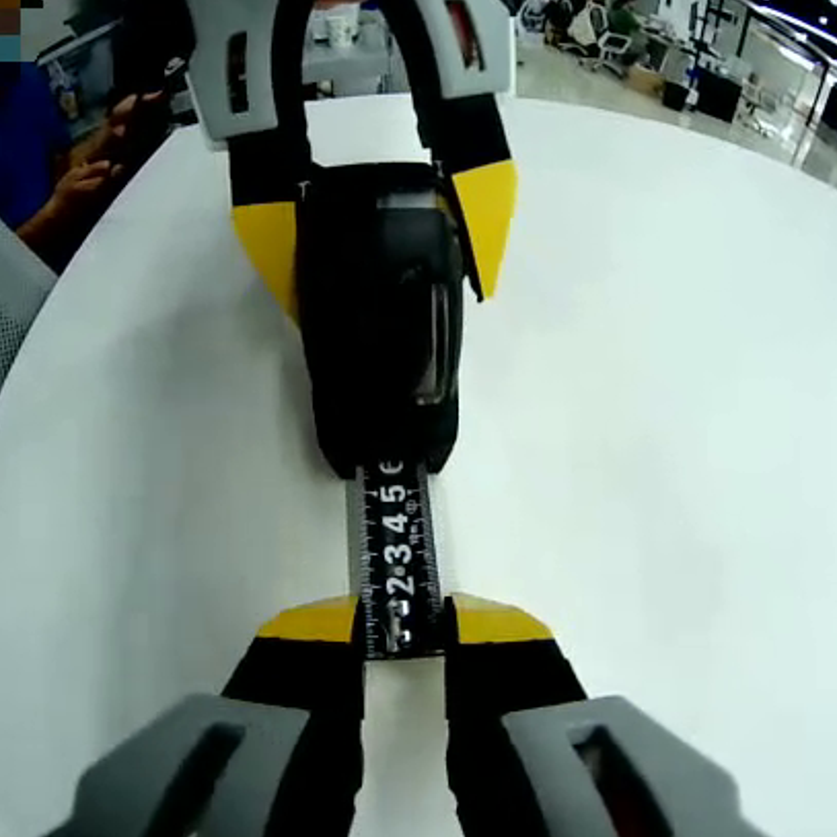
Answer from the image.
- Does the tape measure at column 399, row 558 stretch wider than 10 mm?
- yes
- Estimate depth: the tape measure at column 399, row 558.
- It's 12.3 cm away.
